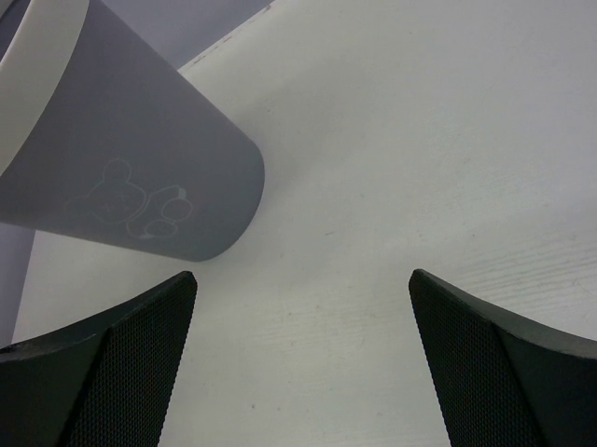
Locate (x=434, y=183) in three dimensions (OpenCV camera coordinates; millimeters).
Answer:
(120, -43, 344)

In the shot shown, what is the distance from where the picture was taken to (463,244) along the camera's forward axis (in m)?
0.314

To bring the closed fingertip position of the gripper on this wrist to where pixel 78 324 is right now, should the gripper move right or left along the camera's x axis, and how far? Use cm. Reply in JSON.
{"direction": "left", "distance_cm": 5.5}

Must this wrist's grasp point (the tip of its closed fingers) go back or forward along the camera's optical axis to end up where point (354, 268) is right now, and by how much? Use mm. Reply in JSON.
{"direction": "forward", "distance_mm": 211}

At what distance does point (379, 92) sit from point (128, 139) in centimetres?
26.7

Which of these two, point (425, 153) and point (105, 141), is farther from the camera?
point (425, 153)

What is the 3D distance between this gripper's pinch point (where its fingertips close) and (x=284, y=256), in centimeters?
26.3

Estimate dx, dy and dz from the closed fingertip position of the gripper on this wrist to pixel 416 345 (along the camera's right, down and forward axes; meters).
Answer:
(0.094, 0.080, 0.159)

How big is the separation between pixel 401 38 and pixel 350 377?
14.64 inches

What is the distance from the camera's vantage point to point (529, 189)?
29.9cm

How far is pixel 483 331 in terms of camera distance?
0.089 meters

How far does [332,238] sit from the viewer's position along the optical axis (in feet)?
1.263

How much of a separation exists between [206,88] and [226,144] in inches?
10.31

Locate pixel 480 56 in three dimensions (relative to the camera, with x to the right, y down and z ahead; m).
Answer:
(0.173, -0.172, 0.360)

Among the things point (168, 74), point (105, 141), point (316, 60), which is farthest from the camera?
point (316, 60)

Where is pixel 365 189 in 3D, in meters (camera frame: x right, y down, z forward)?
(0.061, -0.041, 0.382)

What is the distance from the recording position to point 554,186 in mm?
290

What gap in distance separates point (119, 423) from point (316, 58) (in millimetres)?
487

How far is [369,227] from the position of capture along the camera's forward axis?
366 mm

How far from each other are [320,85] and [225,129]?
14.2cm

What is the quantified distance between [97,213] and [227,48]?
421 millimetres

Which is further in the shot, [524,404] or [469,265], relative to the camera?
[469,265]

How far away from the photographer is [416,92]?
386 mm

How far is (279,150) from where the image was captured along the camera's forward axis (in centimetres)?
46.8

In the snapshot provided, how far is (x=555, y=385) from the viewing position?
2.51 inches

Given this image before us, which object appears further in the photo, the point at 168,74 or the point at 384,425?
the point at 168,74

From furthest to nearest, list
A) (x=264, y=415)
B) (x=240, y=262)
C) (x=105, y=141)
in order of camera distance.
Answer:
(x=240, y=262)
(x=264, y=415)
(x=105, y=141)
